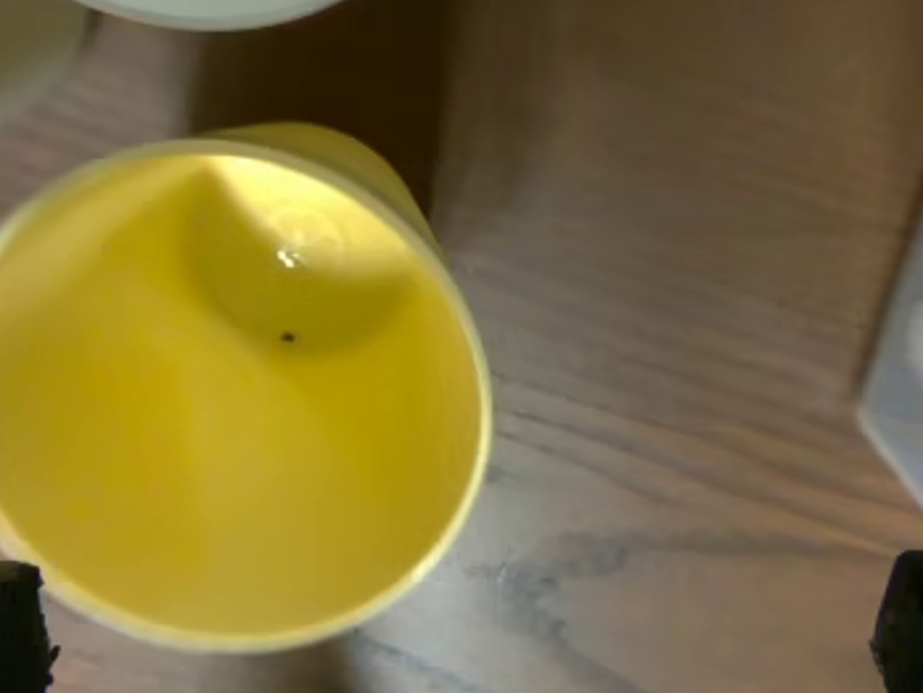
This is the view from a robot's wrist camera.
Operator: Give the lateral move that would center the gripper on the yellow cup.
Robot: 4.7 cm left
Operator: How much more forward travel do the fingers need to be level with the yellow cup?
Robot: 7.8 cm
